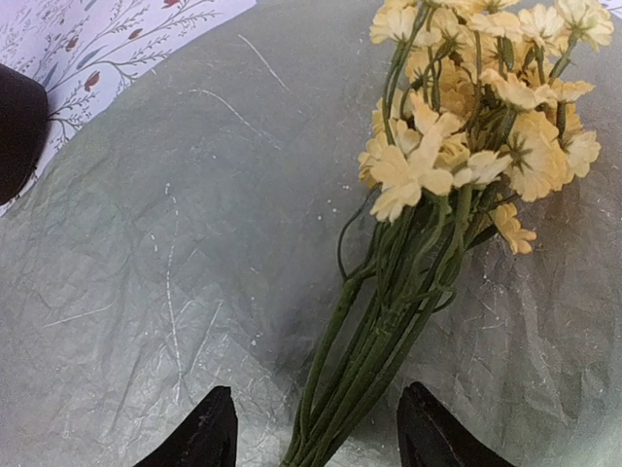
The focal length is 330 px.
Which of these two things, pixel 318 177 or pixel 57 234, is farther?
pixel 57 234

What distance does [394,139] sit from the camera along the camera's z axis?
0.301ft

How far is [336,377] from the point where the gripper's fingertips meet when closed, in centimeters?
1.1

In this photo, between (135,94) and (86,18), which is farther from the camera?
(86,18)

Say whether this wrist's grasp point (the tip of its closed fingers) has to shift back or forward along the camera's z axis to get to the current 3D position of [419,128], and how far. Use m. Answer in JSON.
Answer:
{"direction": "back", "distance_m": 0.022}

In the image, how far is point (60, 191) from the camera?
156 mm

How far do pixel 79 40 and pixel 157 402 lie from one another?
261mm

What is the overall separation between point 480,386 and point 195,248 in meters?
0.119

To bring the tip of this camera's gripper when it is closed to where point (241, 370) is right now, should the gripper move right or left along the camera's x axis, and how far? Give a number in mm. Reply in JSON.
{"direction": "left", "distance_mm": 28}

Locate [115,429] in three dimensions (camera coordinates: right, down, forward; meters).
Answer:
(-0.098, 0.098, 0.123)

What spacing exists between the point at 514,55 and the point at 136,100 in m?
0.172

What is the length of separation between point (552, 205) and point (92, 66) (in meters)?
0.267

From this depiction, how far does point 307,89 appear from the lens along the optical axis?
12.8 centimetres

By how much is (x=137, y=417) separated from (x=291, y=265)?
0.343ft

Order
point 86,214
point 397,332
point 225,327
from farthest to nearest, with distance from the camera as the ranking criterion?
point 86,214
point 225,327
point 397,332

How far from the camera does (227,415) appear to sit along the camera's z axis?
0.089m

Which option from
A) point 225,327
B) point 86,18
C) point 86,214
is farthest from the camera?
point 86,18

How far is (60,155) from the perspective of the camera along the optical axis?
0.161 meters

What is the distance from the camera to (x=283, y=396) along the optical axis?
111 mm

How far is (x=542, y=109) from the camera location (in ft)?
0.228

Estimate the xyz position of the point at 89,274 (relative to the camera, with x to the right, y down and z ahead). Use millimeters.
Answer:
(-112, 22, 139)

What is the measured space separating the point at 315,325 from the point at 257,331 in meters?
0.022

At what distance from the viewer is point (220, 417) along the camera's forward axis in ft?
0.265

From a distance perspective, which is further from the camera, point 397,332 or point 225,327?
point 225,327

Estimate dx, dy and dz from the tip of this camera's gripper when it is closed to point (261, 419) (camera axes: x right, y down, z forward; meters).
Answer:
(-0.021, 0.019, 0.017)

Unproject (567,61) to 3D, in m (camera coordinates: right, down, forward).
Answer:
(0.078, -0.052, 0.071)

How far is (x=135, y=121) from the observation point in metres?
0.148
